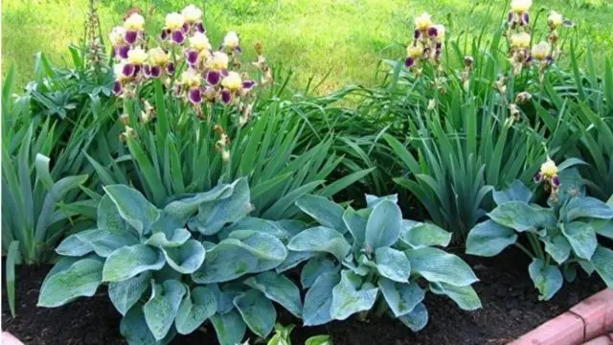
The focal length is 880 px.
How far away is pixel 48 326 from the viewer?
2.63 m

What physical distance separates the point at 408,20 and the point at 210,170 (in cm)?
349

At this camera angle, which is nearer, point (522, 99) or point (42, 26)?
point (522, 99)

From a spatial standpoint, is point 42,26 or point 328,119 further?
point 42,26

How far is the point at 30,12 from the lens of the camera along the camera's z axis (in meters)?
5.38

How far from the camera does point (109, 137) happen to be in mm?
3029

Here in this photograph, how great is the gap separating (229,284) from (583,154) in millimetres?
1544

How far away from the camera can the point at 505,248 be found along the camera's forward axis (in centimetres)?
316

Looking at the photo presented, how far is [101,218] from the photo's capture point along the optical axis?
8.54 feet

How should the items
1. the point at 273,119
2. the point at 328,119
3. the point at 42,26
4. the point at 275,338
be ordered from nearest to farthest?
1. the point at 275,338
2. the point at 273,119
3. the point at 328,119
4. the point at 42,26

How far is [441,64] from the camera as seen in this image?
3.36 meters

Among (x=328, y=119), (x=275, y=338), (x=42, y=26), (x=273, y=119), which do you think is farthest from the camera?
(x=42, y=26)

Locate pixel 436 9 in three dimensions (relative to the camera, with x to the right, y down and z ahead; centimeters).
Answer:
(91, -114, 618)

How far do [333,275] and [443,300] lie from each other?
1.59ft

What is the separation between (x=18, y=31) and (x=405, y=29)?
240 cm

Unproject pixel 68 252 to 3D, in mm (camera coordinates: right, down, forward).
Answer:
(-685, 230, 2545)

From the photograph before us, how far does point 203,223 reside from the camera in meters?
2.61

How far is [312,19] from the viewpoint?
5781 millimetres

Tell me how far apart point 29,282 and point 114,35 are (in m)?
0.83

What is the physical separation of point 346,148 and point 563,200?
0.79 m

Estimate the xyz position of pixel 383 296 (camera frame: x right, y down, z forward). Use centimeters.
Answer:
(23, 37, 262)

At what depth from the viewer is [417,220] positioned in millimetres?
3271

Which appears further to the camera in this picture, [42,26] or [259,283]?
[42,26]
